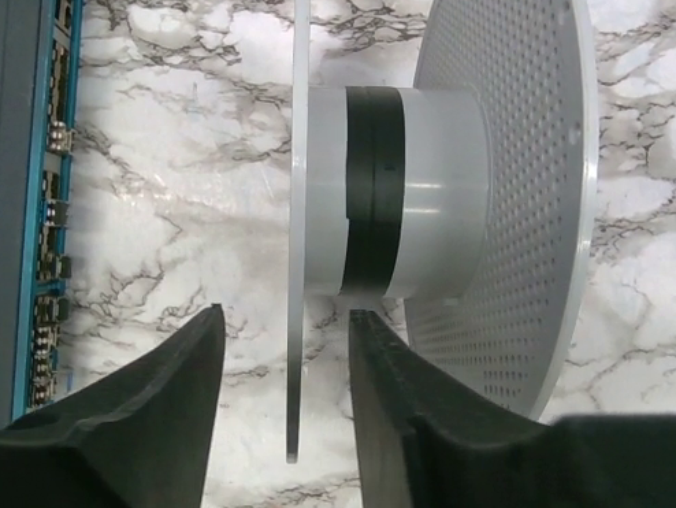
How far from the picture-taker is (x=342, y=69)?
0.312 metres

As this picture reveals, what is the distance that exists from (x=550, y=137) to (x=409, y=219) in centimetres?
5.5

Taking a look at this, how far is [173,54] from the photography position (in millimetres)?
304

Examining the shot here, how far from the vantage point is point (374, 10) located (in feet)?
1.026

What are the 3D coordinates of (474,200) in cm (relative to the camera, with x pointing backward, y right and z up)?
(-17.6, 4.4, 1.7)

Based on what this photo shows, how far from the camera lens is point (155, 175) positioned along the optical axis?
30.4cm

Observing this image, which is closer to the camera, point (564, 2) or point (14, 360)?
point (564, 2)

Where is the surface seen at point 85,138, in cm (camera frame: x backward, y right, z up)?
(-30.1, -14.5, 6.6)

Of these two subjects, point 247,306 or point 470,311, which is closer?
point 470,311

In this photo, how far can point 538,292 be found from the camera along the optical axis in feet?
0.448

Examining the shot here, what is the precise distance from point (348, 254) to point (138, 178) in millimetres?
177

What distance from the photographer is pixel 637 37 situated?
32.6 centimetres

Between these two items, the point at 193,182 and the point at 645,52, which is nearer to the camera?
the point at 193,182

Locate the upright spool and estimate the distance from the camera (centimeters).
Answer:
(408, 196), 17.4 centimeters

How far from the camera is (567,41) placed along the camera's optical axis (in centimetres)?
12.6

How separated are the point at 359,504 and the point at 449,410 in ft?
0.877

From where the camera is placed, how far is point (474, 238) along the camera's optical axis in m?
0.179

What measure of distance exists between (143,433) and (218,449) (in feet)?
0.856
